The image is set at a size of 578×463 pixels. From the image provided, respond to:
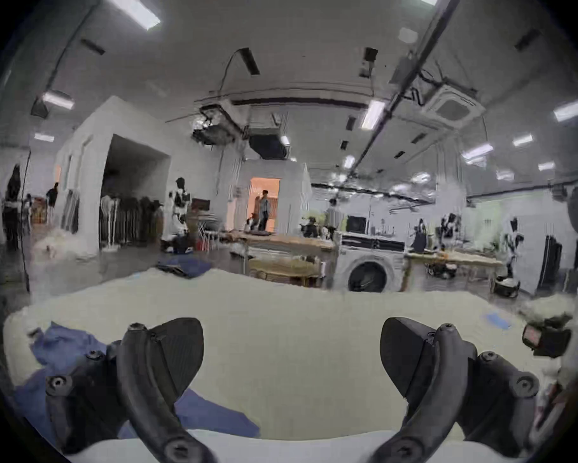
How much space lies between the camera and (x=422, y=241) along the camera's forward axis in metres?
1.788

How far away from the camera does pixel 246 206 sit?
667.0 centimetres

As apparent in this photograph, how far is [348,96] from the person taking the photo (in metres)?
3.267

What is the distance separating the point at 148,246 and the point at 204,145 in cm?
420.3

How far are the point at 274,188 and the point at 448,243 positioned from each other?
578.7 centimetres

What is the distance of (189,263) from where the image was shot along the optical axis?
0.913 m

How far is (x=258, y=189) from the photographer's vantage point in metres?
6.643

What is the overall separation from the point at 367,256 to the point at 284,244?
722 millimetres

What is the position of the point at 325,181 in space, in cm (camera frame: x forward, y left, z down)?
(823.5, -173.8, -238.4)

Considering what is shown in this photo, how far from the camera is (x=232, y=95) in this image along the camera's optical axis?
11.905 feet

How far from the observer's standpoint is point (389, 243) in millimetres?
1376

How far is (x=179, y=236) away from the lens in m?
3.255

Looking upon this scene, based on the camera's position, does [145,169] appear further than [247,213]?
No

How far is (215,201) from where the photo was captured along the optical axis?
6.010 meters

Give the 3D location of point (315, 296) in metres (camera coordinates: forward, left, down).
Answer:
(0.834, -0.129, 0.315)

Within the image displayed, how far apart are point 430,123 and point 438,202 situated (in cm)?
306.9

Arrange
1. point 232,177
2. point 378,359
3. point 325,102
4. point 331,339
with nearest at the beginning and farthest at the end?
1. point 378,359
2. point 331,339
3. point 325,102
4. point 232,177

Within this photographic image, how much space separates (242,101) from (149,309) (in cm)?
476.6

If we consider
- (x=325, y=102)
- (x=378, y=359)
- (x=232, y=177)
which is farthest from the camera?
(x=232, y=177)

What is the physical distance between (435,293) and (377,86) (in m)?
4.232

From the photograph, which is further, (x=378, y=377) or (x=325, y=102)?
(x=325, y=102)

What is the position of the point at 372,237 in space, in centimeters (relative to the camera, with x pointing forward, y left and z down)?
(141.5, -70.0, 4.8)

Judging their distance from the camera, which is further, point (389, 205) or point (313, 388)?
point (389, 205)
